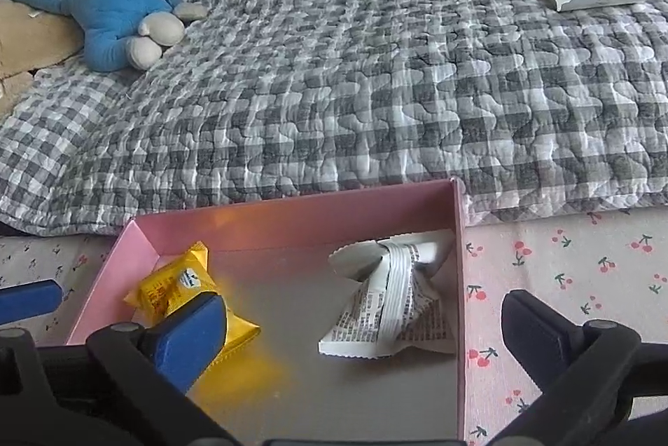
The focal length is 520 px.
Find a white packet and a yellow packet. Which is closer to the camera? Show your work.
White packet: pixel (396, 309), depth ~ 26.6 cm
Yellow packet: pixel (175, 284), depth ~ 30.3 cm
Comparison: 26.6 < 30.3
Closer to the camera: white packet
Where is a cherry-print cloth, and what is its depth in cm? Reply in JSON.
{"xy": [665, 271], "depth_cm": 27.3}
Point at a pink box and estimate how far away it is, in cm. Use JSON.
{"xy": [268, 249], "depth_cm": 37.0}
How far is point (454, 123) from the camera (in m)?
0.35
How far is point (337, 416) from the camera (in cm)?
26.1
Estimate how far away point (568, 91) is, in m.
0.33
